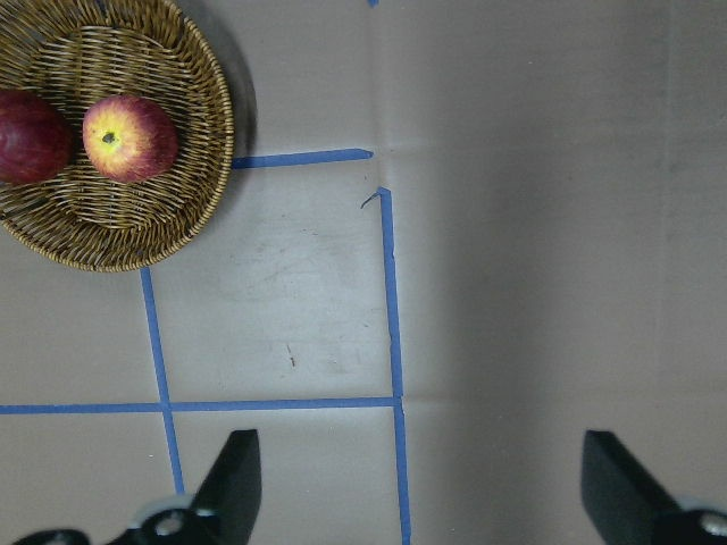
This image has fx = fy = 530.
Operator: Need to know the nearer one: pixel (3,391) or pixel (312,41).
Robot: pixel (312,41)
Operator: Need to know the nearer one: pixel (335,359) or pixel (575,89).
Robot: pixel (575,89)
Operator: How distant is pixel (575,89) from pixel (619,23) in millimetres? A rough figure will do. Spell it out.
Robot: fifty-nine millimetres
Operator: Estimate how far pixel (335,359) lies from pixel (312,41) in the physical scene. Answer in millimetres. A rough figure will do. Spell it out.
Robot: two hundred eighty-eight millimetres
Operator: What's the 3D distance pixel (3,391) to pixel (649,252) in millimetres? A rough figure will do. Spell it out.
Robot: six hundred forty-eight millimetres
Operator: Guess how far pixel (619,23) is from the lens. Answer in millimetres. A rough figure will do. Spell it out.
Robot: four hundred twenty-three millimetres
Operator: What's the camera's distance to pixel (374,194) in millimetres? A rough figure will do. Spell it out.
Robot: four hundred seventy-two millimetres
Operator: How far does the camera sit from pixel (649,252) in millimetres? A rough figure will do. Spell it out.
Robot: four hundred fifty-eight millimetres
